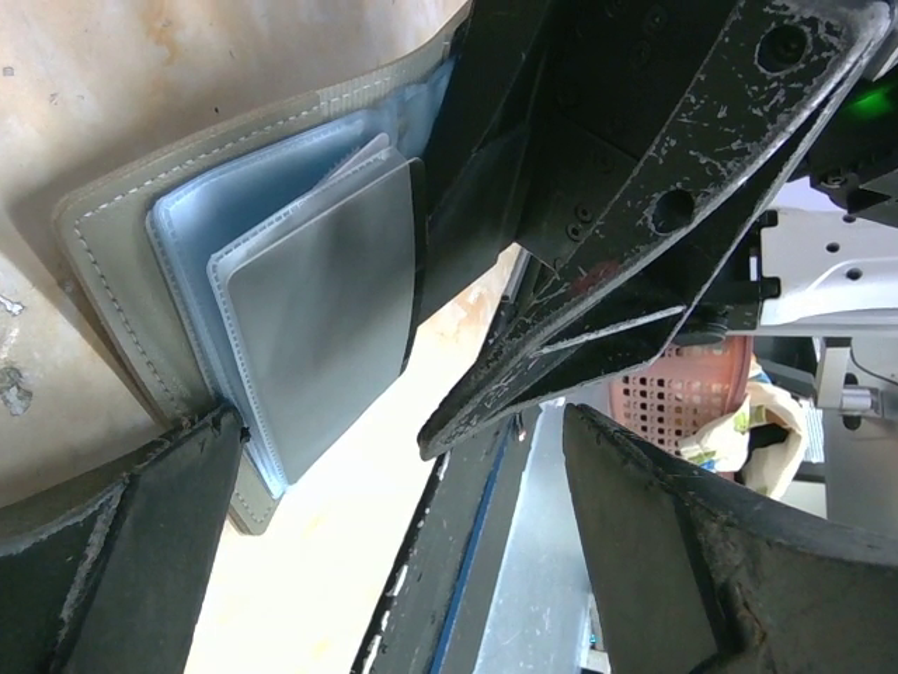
Which way should I slide the picture under the crop box to centre the card holder near <105, 268>, left or right?

right

After flipping this image so left swaps with right, is the card holder near <105, 268> on the right or left?

right

